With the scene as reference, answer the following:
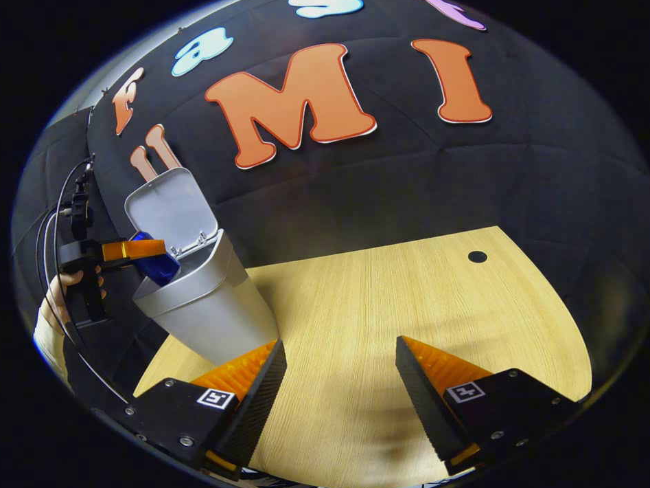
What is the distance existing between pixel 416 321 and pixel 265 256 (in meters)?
0.513

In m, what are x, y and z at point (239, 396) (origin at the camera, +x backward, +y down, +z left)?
(-0.074, 0.080, 0.041)

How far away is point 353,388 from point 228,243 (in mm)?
380

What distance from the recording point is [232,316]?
33.9 centimetres

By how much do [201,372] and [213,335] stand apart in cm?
21.3

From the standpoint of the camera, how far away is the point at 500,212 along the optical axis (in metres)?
0.489

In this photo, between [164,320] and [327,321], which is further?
[327,321]

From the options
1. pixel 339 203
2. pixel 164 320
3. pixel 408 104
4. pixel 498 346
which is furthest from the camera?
pixel 339 203

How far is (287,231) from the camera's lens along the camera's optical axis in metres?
0.630

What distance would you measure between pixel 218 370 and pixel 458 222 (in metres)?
0.639

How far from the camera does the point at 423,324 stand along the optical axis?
352 mm

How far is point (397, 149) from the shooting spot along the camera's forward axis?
0.447 meters

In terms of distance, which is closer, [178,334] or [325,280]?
[178,334]

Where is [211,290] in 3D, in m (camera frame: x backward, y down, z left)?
(-0.303, 0.080, 0.176)

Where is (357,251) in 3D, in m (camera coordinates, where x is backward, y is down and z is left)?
(-0.658, 0.027, -0.097)

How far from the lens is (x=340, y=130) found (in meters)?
0.435

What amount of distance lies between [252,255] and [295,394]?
517 millimetres

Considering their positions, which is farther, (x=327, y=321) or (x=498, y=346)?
(x=327, y=321)

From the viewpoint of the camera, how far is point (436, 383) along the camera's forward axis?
0.074 meters

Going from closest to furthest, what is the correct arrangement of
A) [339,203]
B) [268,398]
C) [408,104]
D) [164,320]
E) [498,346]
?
[268,398] < [498,346] < [164,320] < [408,104] < [339,203]

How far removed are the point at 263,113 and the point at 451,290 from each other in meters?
0.617

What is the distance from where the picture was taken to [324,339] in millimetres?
407

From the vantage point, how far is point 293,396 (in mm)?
295
